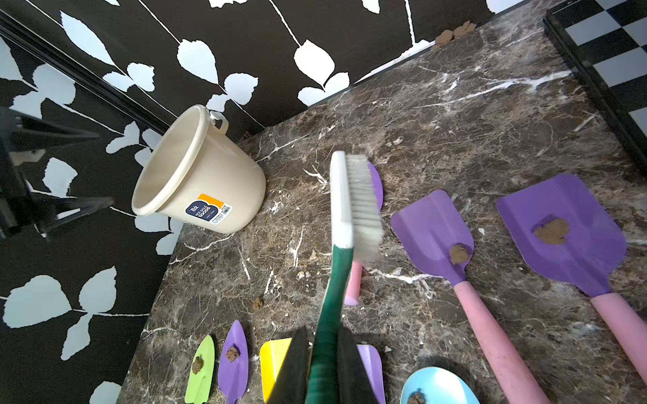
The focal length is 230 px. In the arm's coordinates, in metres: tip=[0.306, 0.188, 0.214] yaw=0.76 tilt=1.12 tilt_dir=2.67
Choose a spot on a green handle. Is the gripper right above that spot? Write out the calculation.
Green handle: pixel (322, 380)
Going straight down, the gripper lands at: (321, 336)
Offset right in the image ≈ 0.012 m
Offset up in the image ≈ -0.012 m
Image right, in the arm's axes = (cos(yaw), sin(yaw)) = (cos(0.76), sin(0.76)) = (0.725, 0.689)
Image up, in the arm's axes = (-sin(yaw), cos(yaw)) = (-0.689, 0.725)
Move = offset right × image right + offset up × image up = 0.012 × (0.725, 0.689) + (-0.012) × (-0.689, 0.725) = (0.017, 0.000) m
Goal = tip + move = (0.306, 0.188) + (0.017, 0.000) = (0.323, 0.188) m
Length of the move = √(0.017² + 0.000²) = 0.017 m
Lined up (within 0.02 m)? 0.017 < 0.02, so yes
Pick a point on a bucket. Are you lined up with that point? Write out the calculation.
Bucket: pixel (201, 182)
Going straight down, the gripper lands at: (321, 336)
Offset right in the image ≈ -0.272 m
Offset up in the image ≈ 0.219 m
Image right, in the arm's axes = (cos(yaw), sin(yaw)) = (cos(0.76), sin(0.76)) = (0.725, 0.689)
Image up, in the arm's axes = (-sin(yaw), cos(yaw)) = (-0.689, 0.725)
Move = offset right × image right + offset up × image up = -0.272 × (0.725, 0.689) + 0.219 × (-0.689, 0.725) = (-0.348, -0.029) m
Goal = tip + move = (0.306, 0.188) + (-0.348, -0.029) = (-0.042, 0.159) m
Length of the move = √((-0.348)² + (-0.029)²) = 0.349 m
Lined up (within 0.02 m)? 0.349 ≥ 0.02, so no
